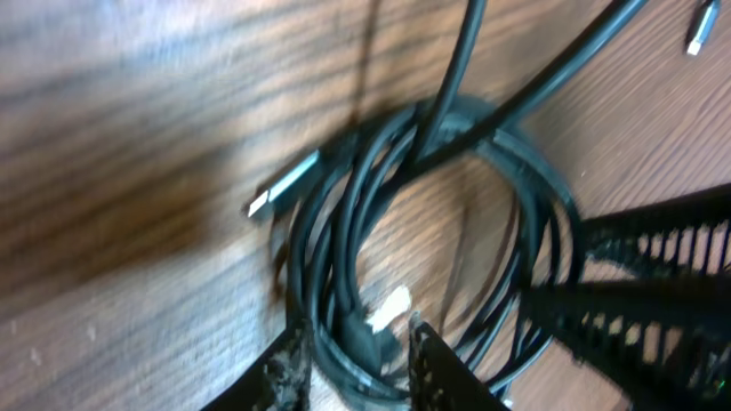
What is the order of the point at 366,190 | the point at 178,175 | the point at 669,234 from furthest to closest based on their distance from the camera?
the point at 669,234 > the point at 366,190 > the point at 178,175

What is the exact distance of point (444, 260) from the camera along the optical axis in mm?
167

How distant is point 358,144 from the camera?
0.429ft

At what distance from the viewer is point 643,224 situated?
16.1 centimetres

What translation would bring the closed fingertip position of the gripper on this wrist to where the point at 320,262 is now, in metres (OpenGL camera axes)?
(-0.015, 0.015, -0.031)

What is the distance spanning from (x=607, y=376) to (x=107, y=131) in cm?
17.2

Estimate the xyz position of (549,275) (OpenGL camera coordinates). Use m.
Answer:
(0.100, -0.038, -0.201)

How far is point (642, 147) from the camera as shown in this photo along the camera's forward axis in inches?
9.27

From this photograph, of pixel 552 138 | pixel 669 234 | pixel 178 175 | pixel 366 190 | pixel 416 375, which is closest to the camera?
pixel 416 375

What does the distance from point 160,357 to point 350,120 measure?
0.098m

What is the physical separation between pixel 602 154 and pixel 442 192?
0.396 feet

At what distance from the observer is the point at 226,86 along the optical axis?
10.9 cm

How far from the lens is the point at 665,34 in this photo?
224mm

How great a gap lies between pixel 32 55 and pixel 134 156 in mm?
30

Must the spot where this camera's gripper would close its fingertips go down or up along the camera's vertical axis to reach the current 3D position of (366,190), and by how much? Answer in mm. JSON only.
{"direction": "up", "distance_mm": 39}

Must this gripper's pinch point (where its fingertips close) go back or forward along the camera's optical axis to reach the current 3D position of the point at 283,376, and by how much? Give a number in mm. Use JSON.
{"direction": "back", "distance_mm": 30}

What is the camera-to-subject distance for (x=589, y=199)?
21.6cm

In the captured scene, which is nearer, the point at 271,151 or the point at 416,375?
the point at 416,375

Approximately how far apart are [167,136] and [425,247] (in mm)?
105

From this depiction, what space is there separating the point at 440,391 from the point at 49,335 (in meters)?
0.104

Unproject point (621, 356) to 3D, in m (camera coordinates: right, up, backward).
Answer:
(0.086, -0.051, -0.123)

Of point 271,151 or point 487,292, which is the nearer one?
point 271,151

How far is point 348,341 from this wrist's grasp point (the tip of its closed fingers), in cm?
4.3

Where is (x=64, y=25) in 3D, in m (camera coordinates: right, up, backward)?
(-0.073, 0.044, -0.089)

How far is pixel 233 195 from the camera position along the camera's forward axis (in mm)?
116

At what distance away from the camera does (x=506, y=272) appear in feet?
0.618
